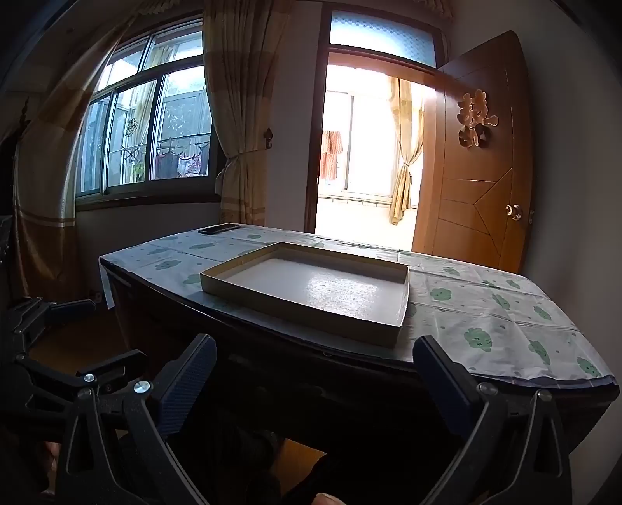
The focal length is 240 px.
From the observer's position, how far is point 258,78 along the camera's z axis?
980 mm

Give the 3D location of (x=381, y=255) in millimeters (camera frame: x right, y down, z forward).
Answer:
(164, -28, 562)

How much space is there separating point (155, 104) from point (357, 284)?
1.951m

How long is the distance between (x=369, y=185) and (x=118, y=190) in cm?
265.3

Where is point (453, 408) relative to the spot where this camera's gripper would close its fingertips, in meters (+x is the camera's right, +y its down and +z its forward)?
(0.044, 0.009, -0.071)

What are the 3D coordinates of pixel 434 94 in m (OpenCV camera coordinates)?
(0.789, -1.125, 1.120)

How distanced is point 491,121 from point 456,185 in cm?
40.3

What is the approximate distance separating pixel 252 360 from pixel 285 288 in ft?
0.423

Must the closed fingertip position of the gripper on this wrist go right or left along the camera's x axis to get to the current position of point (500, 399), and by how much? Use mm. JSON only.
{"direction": "right", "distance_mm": 56}

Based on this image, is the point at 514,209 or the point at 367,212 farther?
the point at 367,212

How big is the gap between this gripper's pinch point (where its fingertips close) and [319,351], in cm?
9.7

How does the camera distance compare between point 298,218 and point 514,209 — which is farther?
point 298,218

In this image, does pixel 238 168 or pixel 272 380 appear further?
pixel 238 168

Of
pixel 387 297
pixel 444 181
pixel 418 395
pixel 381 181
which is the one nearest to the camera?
pixel 418 395

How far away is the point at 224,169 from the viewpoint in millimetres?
1133

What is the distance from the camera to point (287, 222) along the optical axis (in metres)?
1.321

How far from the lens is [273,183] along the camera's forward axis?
1254 mm

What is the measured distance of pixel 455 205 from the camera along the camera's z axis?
3.403ft

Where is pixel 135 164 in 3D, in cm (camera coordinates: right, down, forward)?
(-137.9, -80.1, 136.0)

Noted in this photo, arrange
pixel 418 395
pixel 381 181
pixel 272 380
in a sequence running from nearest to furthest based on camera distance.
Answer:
1. pixel 418 395
2. pixel 272 380
3. pixel 381 181

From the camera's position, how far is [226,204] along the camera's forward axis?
1173mm

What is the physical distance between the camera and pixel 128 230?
1.259 m

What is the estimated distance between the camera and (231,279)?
351 mm

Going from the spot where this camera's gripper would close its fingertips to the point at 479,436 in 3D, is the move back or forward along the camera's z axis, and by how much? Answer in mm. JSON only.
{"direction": "back", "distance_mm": 92}

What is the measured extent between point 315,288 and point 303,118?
1179 mm

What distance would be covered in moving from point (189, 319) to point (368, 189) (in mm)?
2831

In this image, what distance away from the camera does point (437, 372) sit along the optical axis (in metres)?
0.073
